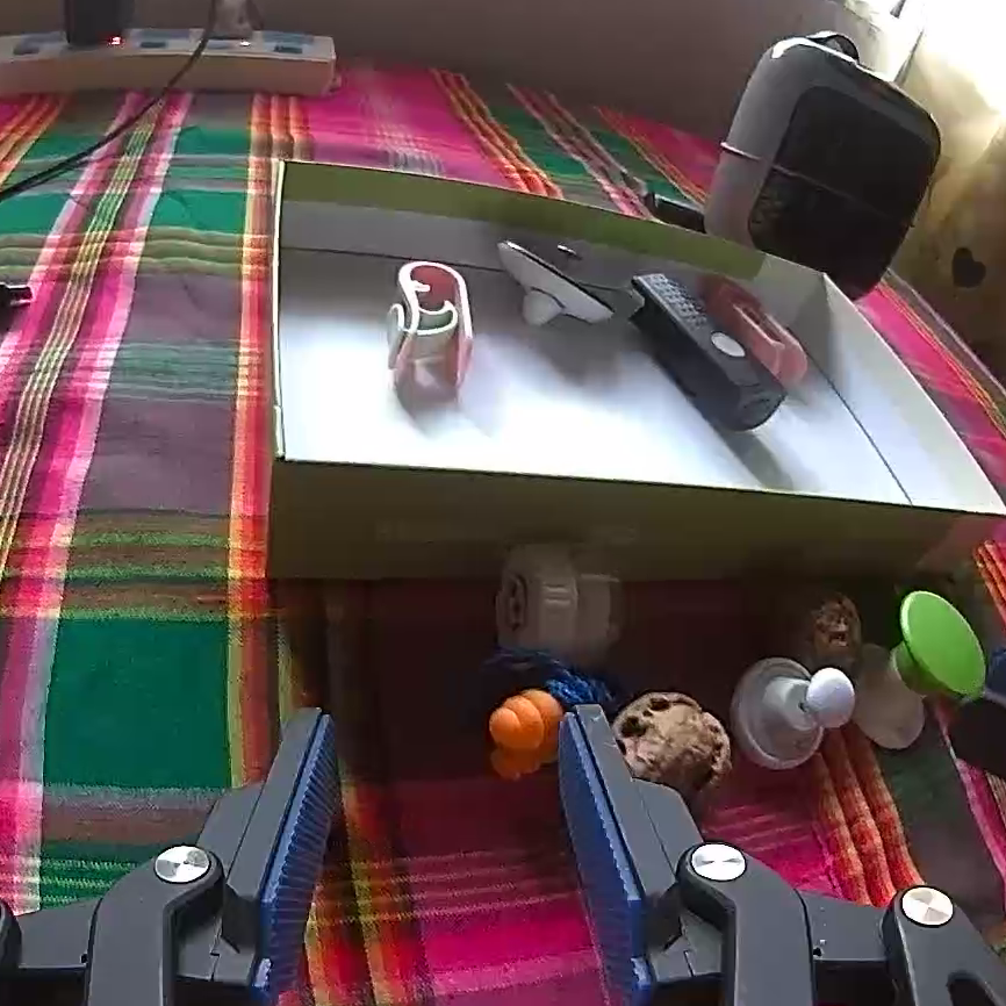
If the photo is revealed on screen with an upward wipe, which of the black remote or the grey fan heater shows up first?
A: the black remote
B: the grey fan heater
A
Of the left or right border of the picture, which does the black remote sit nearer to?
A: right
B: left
A
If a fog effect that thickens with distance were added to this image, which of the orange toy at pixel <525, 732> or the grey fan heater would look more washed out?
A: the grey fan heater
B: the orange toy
A
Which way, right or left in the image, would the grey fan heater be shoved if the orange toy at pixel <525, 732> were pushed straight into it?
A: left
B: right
B
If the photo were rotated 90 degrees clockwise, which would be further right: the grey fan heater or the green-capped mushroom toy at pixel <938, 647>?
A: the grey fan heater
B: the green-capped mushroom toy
A
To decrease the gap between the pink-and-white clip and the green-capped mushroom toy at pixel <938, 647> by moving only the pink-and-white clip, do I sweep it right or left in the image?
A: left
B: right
B
